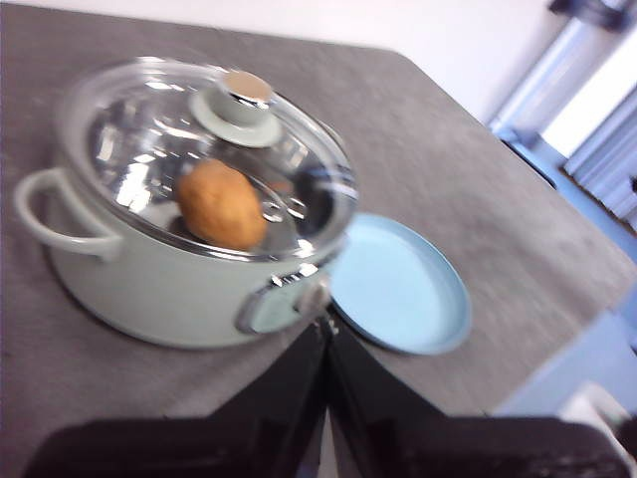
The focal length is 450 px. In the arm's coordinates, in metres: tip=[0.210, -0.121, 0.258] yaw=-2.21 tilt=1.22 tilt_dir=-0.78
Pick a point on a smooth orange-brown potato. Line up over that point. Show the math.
Smooth orange-brown potato: pixel (222, 204)
Going straight down, the gripper lands: below the picture
Offset right in the picture ≈ -0.036 m
Offset up in the picture ≈ 0.214 m
Picture right, in the arm's axes = (cos(yaw), sin(yaw)) = (cos(-2.21), sin(-2.21)) = (-0.597, -0.803)
Picture up, in the arm's axes = (-sin(yaw), cos(yaw)) = (0.803, -0.597)
Move = offset right × picture right + offset up × picture up = -0.036 × (-0.597, -0.803) + 0.214 × (0.803, -0.597) = (0.193, -0.099) m
New position = tip + move = (0.210, -0.121) + (0.193, -0.099) = (0.403, -0.220) m
Distance to move = √(0.193² + (-0.099)²) = 0.217 m
Already lined up (within 0.02 m)? 0.217 ≥ 0.02, so no
